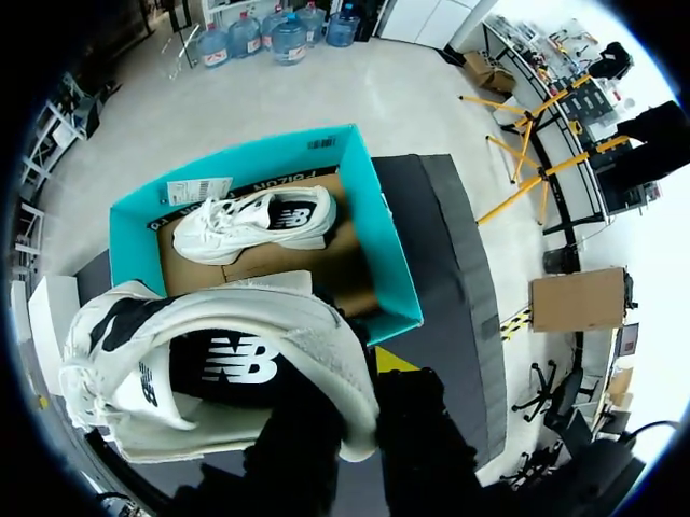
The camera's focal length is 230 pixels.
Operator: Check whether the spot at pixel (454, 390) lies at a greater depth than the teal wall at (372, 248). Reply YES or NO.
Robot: YES
